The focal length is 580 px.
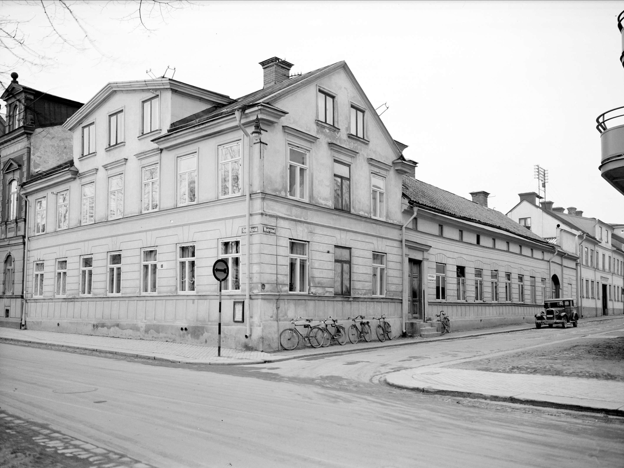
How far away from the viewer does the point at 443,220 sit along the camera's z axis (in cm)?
3205

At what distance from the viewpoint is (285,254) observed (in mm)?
21006

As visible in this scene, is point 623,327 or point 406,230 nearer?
point 406,230

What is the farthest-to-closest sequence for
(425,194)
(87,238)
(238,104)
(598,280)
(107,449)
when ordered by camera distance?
(598,280) → (425,194) → (87,238) → (238,104) → (107,449)

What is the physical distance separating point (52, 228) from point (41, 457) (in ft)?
89.6

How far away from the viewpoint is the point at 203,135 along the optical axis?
72.5 ft

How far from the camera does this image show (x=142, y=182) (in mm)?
25092

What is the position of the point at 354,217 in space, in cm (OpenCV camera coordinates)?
(182, -68, 2465)

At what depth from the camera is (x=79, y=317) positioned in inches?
1096

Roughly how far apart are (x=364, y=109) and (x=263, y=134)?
7.27 m

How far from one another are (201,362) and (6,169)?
24.7m

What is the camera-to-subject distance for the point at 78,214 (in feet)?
95.2

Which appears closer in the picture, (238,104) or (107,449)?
(107,449)

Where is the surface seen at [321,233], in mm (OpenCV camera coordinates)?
(385, -11, 22795)

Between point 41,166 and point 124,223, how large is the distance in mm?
11225

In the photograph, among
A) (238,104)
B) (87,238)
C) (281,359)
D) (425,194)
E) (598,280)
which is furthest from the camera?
(598,280)

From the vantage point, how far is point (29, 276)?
3219 centimetres

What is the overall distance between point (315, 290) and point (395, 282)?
6.06 meters

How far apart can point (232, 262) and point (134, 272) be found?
6.14 meters

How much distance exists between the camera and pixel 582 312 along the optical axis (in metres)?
54.1

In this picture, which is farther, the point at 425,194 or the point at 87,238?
the point at 425,194

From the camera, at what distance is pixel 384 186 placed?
88.9 feet

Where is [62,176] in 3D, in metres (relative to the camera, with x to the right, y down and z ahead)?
(-12.69, -2.95, 29.67)
